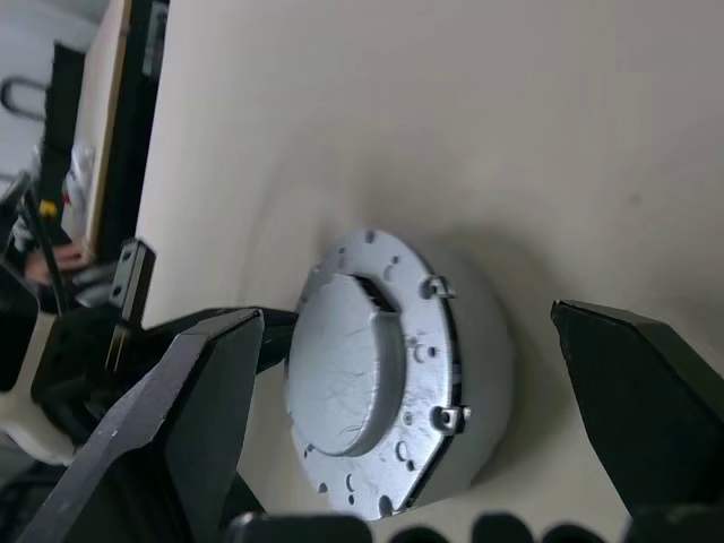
### Less than 7 cm from the camera: is that where the spot at pixel (442, 386) is?
No

### how far between the spot at pixel (442, 386) and the spot at pixel (191, 434)
[cm] Round it. Reply in plain English.
I get 7 cm.

### Which one is more in the foreground, the spot at pixel (432, 499) or the spot at pixel (191, 434)? Reply in plain English.
Pretty sure it's the spot at pixel (191, 434).

### Estimate how far from the lens the spot at pixel (359, 376) is. [cm] Round it. Reply in plain English.
The spot at pixel (359, 376) sits about 13 cm away.

### What's the z-distance of the spot at pixel (575, 232) from the camera, in cm? Round it. Reply in plain English.
That's 12 cm.

### does the spot at pixel (396, 311) sit further than 20 cm away from the lens
No

### Check whether the distance from the camera to the spot at pixel (502, 370) exceeds 30 cm.
No

